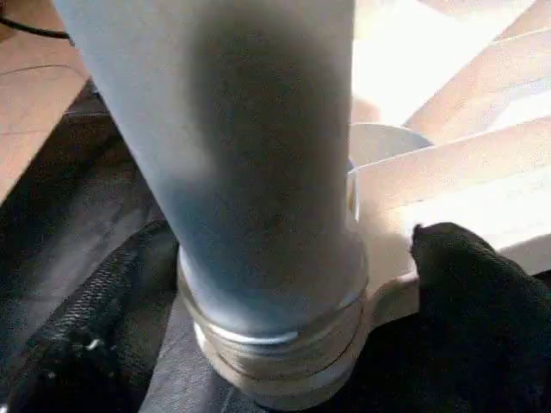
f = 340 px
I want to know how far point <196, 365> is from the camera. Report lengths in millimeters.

152 millimeters

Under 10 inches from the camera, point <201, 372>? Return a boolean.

true

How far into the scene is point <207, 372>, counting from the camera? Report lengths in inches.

5.9 inches

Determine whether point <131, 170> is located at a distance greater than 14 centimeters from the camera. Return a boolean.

true

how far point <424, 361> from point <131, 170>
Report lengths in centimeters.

21.3 centimeters

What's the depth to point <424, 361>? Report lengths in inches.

5.7 inches

